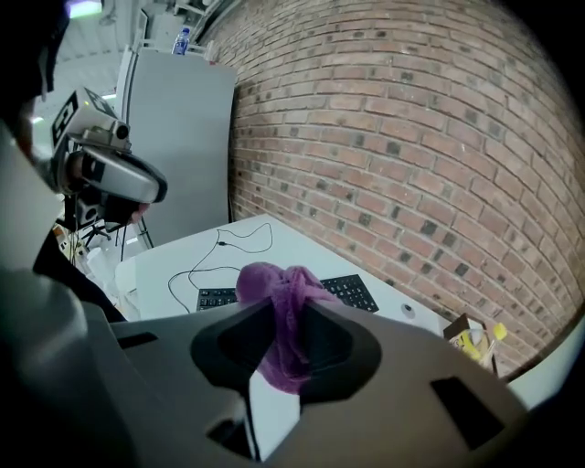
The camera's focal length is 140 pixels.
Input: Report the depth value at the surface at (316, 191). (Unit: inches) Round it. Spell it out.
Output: Twenty inches.
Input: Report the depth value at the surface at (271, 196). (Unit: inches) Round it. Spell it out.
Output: Twenty-six inches.
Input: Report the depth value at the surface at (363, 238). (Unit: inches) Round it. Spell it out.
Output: Eighteen inches.
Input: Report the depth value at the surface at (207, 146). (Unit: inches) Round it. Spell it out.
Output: Twenty-three inches.
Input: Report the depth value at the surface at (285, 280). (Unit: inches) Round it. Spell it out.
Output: Four inches.
